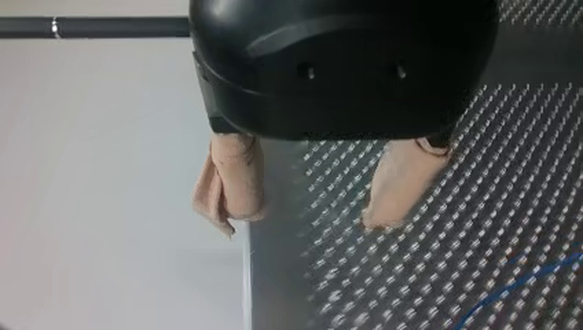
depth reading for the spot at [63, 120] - 47 cm
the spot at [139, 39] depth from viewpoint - 58 cm
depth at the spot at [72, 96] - 50 cm
